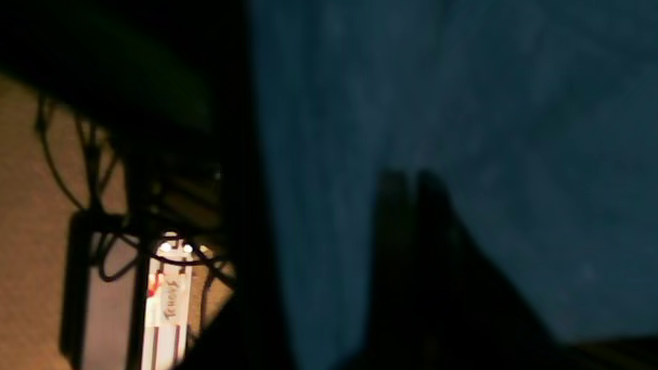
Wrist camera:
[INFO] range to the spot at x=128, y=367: 840 mm
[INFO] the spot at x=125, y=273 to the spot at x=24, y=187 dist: 163 mm
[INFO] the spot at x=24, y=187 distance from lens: 796 mm
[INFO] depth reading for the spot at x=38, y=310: 821 mm
